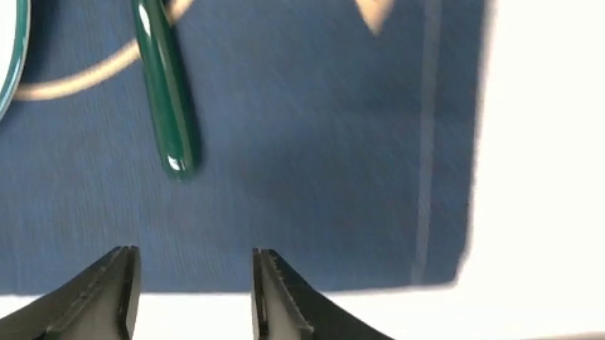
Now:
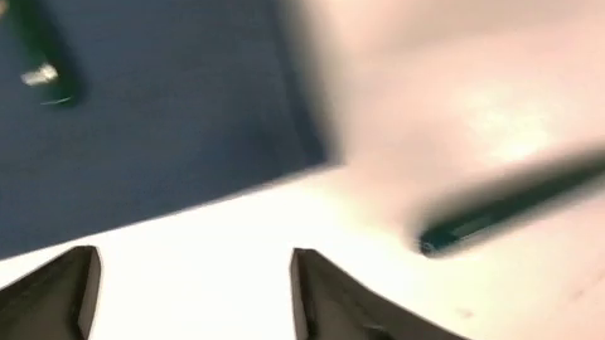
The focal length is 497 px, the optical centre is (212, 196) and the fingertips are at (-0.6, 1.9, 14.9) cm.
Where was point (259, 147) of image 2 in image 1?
[376, 252]
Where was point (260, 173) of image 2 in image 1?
[368, 278]
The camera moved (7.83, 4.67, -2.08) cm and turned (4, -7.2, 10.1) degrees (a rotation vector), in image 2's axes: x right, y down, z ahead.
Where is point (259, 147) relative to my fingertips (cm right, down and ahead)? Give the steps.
Same point in image 1: (376, 252)
Lens distortion: small
With the camera's turn undone = (376, 252) rotated by (-4, 7.2, -10.1) degrees = (461, 254)
Shift in x = 461 - 259 = 202 px
Pixels from centre = 461 - 212 = 249 px
Depth = (focal length · move right - pixels from centre · move ahead) / shift = (497 · 7.83 - 249 · (-2.08)) / 202 = (3891.51 - (-517.92)) / 202 = 4409.43 / 202 = 21.8 cm
Right of the camera = (x - centre x) · depth / focal length = (259 - 212) · 21.8 / 497 = 2.1 cm
Down from the camera = (y - centre y) · depth / focal length = (147 - 196) · 21.8 / 497 = -2.1 cm
From the fingertips = (right, down, depth) - fingertips = (2.1, -2.1, 21.8) - (-0.6, 1.9, 14.9) = (2.7, -4.0, 6.9) cm
Between the fingers? no
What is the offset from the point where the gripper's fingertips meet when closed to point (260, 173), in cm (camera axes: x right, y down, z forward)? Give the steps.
Same point in image 1: (368, 278)
Lens distortion: small
With the camera's turn undone = (368, 278) rotated by (-4, 7.2, -10.1) degrees = (458, 283)
Shift in x = 458 - 260 = 198 px
Pixels from centre = 458 - 212 = 246 px
Depth = (focal length · move right - pixels from centre · move ahead) / shift = (497 · 7.83 - 246 · (-2.08)) / 198 = (3891.51 - (-511.68)) / 198 = 4403.19 / 198 = 22.2 cm
Right of the camera = (x - centre x) · depth / focal length = (260 - 212) · 22.2 / 497 = 2.1 cm
Down from the camera = (y - centre y) · depth / focal length = (173 - 196) · 22.2 / 497 = -1.0 cm
From the fingertips = (right, down, depth) - fingertips = (2.1, -1.0, 22.2) - (-0.6, 1.9, 14.9) = (2.7, -2.9, 7.3) cm
Between the fingers? no
